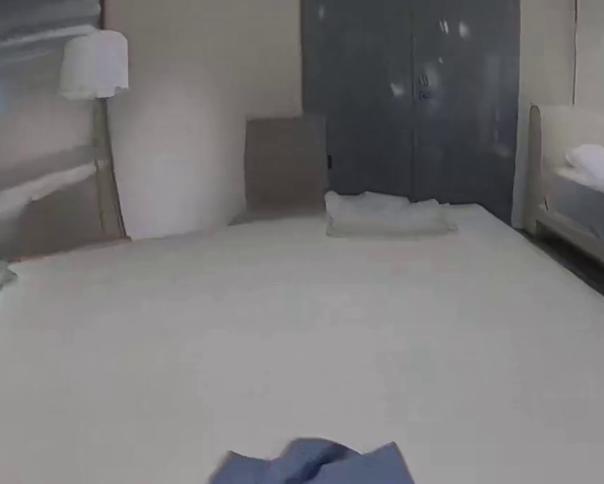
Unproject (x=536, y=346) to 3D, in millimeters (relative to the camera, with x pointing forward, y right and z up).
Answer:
(416, 280, -119)

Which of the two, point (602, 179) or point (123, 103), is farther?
point (123, 103)

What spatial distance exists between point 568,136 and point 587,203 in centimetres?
68.2

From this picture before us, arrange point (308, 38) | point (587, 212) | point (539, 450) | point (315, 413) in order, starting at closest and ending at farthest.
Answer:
point (539, 450) → point (315, 413) → point (587, 212) → point (308, 38)

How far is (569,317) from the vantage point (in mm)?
469

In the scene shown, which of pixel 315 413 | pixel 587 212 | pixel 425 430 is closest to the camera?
pixel 425 430

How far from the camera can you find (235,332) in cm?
54.9

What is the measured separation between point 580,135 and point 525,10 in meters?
0.977

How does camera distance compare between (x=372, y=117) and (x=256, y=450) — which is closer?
(x=256, y=450)

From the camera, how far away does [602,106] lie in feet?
7.653

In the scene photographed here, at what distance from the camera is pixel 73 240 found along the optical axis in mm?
2246

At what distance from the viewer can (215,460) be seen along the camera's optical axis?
0.321m

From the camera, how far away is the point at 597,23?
218.1 cm

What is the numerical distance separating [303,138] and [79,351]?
1457 mm

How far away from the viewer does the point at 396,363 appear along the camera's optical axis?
0.425 meters

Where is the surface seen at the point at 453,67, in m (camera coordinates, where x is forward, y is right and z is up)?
(2.457, 0.927, 1.210)

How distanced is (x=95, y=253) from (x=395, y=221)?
0.876m

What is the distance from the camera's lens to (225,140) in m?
2.650

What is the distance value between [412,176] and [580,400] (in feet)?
8.194

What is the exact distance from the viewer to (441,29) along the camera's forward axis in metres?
2.396

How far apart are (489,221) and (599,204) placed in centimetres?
127.4

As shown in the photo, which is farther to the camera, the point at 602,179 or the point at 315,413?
the point at 602,179

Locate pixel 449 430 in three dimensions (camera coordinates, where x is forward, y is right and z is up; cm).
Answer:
(31.1, 12.7, -16.5)
